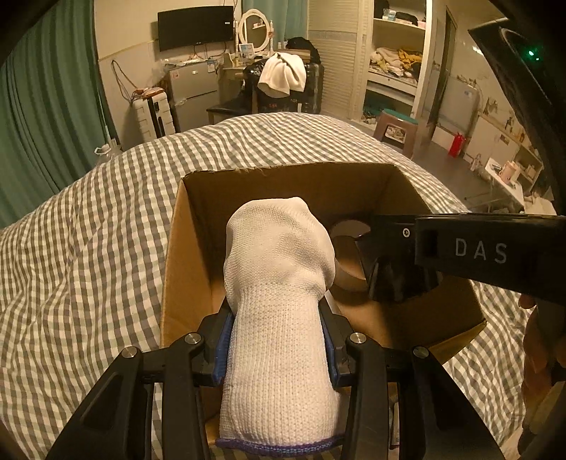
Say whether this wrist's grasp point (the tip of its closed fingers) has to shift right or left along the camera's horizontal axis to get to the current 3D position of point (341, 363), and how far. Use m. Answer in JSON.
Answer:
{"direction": "right", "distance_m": 0.024}

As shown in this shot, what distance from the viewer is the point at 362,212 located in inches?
9.60

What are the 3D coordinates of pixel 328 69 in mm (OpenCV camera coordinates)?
(589, -1933, 1815)

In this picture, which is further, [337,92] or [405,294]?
[337,92]

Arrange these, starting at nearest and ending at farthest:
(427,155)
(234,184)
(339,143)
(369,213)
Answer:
1. (234,184)
2. (369,213)
3. (339,143)
4. (427,155)

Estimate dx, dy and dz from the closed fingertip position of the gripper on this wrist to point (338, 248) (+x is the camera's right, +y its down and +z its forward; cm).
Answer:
(7.3, -2.7, 11.7)

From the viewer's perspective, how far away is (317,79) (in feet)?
6.021

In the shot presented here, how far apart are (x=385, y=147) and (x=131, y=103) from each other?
6.303ft

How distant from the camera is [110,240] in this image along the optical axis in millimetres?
232

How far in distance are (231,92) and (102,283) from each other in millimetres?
1955

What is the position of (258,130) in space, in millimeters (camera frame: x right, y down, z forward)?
(-39, -245, 434)

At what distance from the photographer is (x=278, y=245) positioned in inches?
3.97

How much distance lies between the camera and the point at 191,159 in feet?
1.093

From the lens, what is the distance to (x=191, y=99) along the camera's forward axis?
1.346m

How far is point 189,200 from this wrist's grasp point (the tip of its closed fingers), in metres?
0.111

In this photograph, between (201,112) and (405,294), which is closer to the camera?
(405,294)

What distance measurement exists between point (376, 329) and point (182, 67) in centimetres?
186.0

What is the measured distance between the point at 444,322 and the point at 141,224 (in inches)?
14.15

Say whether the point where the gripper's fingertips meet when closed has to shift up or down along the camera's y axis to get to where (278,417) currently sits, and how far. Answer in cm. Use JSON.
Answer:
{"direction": "down", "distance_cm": 2.0}

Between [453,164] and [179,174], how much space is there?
9.592 feet

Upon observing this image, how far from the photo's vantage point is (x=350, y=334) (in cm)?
8.0

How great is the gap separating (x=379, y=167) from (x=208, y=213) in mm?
176

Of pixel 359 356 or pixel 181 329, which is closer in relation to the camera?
pixel 359 356

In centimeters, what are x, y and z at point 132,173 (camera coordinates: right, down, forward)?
(-24.1, -11.4, 29.5)

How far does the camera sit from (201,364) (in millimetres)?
65

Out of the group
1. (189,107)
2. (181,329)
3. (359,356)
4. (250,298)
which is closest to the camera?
(359,356)

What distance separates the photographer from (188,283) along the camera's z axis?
0.142 metres
